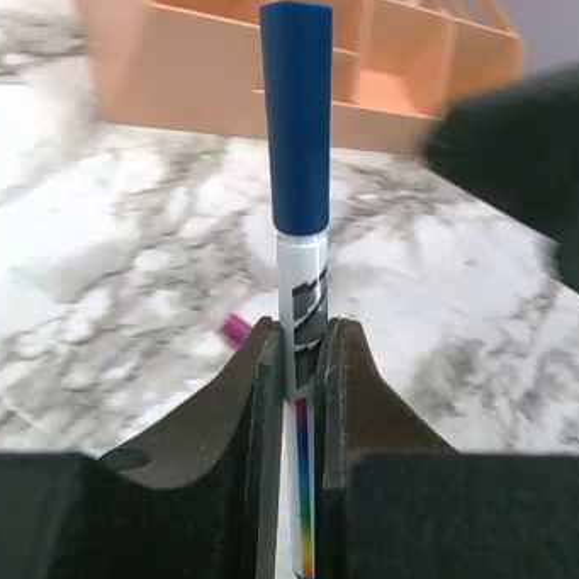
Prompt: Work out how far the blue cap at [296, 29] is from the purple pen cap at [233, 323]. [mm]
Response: 249 mm

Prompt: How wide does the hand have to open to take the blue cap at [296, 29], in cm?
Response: 1.1 cm

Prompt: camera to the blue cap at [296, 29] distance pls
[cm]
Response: 10.9 cm

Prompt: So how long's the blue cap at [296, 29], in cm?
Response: 4.1 cm

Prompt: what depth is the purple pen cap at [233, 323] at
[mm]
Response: 343 mm

